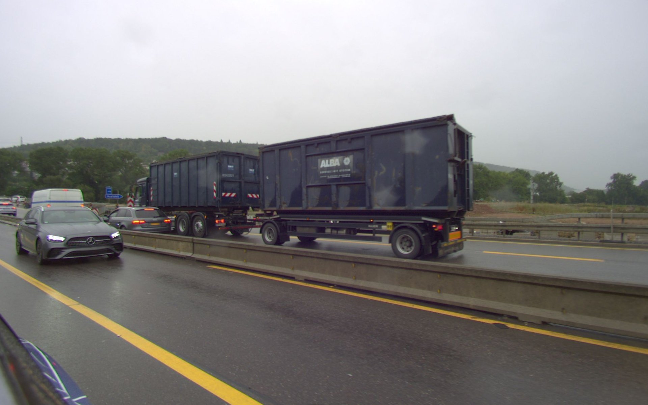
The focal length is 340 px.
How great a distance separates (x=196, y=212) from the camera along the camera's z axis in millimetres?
16090

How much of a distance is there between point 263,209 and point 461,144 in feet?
31.6

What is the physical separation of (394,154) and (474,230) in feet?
9.29

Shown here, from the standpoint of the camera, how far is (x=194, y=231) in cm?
1559

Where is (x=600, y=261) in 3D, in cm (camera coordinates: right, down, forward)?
(717, 148, 857)

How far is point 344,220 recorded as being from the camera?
34.7 feet

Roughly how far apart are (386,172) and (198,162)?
31.5 feet

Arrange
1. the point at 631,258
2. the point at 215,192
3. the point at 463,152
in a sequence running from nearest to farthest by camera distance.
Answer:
the point at 463,152, the point at 631,258, the point at 215,192

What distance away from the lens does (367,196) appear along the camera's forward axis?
10.0 meters

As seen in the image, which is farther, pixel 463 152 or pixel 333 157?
pixel 333 157

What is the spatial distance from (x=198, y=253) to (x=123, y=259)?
7.49ft

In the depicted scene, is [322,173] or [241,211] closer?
[322,173]

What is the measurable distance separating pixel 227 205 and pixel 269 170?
270 cm

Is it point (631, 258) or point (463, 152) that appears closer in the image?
point (463, 152)

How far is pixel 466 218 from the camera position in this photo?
824cm

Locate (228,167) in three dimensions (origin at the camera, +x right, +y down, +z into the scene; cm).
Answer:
(-375, -137, 1398)

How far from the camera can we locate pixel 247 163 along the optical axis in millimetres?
14691

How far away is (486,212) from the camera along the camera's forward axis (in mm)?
8669

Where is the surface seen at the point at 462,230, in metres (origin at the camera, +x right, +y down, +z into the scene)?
(3.54, 0.69, 8.31)

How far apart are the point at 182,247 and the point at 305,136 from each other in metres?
5.07

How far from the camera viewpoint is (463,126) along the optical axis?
8.26 m

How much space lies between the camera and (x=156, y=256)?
10.1 m

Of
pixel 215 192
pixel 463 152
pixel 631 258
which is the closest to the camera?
pixel 463 152
